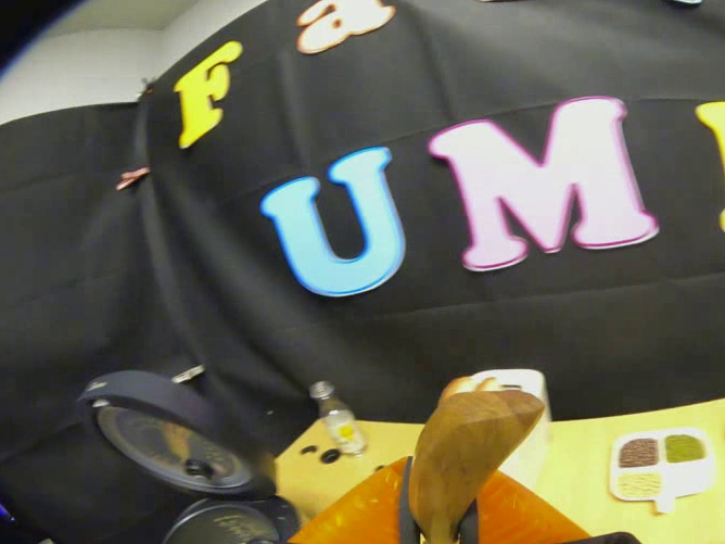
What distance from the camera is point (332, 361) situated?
78.8 cm

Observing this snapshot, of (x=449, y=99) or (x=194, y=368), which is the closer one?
(x=449, y=99)

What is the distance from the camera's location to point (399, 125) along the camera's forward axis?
0.607 metres

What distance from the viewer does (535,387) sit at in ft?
1.406

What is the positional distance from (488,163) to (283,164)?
447 millimetres

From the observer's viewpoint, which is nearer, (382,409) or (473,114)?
(473,114)

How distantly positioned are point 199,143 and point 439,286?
0.771 meters

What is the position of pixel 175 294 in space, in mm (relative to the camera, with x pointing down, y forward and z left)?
(62, 957, 581)

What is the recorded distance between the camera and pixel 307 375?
0.823 metres

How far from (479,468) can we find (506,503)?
0.026 meters

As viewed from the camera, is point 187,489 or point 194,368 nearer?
point 187,489

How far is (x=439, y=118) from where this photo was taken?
575 millimetres

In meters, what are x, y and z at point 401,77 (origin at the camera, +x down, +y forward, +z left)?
(-0.435, 0.584, -0.051)

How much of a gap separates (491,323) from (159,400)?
0.560 m

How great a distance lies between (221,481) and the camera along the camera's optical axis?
348mm

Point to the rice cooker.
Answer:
(216, 538)

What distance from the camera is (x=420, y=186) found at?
2.026ft

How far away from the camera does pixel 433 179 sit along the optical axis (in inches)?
23.82
